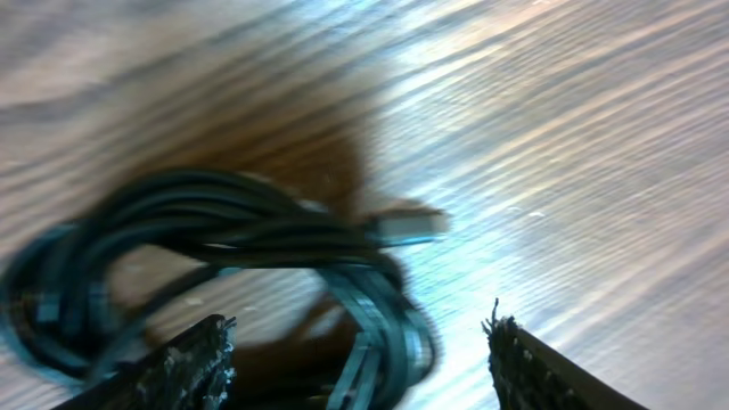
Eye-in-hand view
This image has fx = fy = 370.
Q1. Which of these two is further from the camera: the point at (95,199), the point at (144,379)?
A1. The point at (95,199)

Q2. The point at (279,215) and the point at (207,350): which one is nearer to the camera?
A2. The point at (207,350)

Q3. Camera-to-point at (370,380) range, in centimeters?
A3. 13.9 centimeters

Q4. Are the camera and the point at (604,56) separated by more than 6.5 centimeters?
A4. Yes

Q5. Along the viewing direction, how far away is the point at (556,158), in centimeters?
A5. 13.4 centimeters

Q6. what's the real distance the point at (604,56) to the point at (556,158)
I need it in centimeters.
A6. 3.7 centimeters

